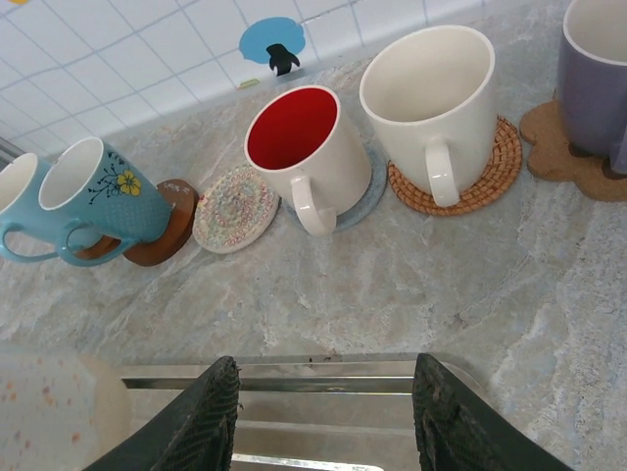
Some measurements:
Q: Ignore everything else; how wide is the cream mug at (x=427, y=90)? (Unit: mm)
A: About 73 millimetres
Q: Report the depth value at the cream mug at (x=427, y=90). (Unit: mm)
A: About 281 millimetres
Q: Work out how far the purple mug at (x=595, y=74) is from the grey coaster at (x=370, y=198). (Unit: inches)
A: About 6.8 inches
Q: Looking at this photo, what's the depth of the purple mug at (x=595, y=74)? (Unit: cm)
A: About 21.2 centimetres
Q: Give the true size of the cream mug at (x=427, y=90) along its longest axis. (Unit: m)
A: About 0.111 metres
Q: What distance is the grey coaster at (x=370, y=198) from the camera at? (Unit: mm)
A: About 333 millimetres
